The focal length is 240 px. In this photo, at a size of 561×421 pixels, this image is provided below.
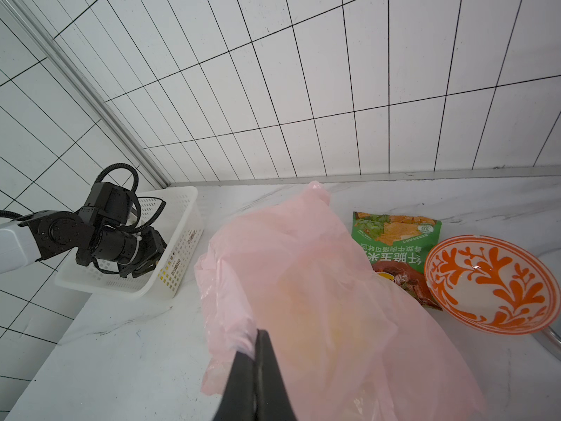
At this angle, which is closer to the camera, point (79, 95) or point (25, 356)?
point (25, 356)

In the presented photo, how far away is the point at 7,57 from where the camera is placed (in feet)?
1.554

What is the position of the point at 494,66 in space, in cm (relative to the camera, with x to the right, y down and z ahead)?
(29.4, -18.7, 36.3)

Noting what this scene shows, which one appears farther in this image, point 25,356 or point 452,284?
point 25,356

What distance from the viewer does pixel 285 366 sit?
0.444 feet

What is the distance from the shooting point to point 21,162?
49.5 centimetres

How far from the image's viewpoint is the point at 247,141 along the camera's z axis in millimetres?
594

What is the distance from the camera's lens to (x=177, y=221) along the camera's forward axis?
621 mm

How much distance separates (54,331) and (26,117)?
1.686ft

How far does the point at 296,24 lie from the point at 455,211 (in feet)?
1.275

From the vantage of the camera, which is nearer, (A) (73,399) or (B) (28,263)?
(B) (28,263)

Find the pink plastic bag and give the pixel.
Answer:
(329, 292)

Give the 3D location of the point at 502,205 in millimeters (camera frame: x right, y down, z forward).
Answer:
(343, -7, 409)

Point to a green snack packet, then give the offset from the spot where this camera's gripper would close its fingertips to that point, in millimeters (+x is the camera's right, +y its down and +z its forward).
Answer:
(397,236), offset (194, -12, 304)

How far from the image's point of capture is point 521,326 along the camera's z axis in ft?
0.918

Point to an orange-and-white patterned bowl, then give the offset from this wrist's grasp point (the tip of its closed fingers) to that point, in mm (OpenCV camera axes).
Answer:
(490, 284), offset (274, 37, 237)

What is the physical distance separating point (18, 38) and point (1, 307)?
590mm

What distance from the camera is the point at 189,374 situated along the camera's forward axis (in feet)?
1.285

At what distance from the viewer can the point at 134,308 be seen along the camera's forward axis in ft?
1.697

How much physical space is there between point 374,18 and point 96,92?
720 millimetres
